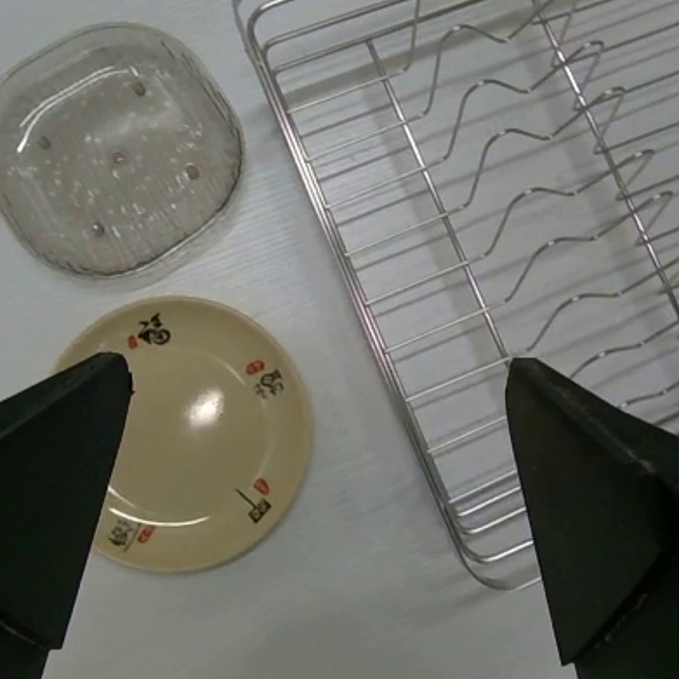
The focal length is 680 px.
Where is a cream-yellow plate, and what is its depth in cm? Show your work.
Pixel: (217, 440)
Opposite edges: (166, 298), (218, 563)
Span in pixels = sqrt((218 - 166)**2 + (563 - 298)**2) = 270 px
True span ~ 15.1 cm
Depth = focal length * true span / span in pixels = 680 * 15.1 / 270 = 38.0 cm
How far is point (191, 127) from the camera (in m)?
0.41
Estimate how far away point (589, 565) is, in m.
0.10
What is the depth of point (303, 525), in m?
0.39
